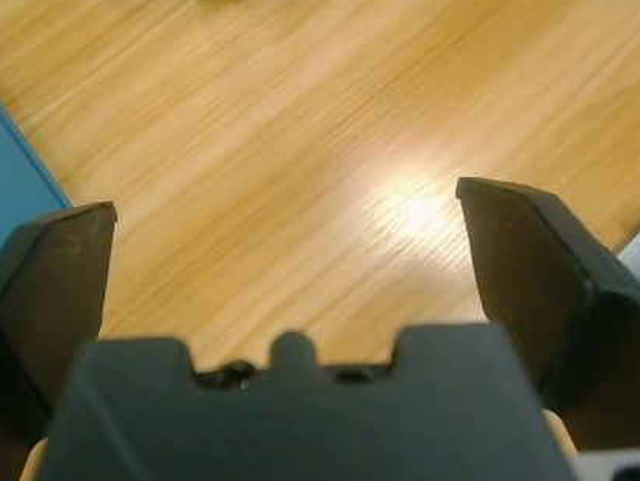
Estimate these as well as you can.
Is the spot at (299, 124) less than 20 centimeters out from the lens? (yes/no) no
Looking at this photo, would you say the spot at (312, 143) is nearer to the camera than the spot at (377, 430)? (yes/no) no
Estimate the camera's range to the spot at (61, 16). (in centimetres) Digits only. 28.4
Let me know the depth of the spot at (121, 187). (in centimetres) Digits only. 27.9
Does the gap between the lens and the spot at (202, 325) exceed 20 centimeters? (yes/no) yes
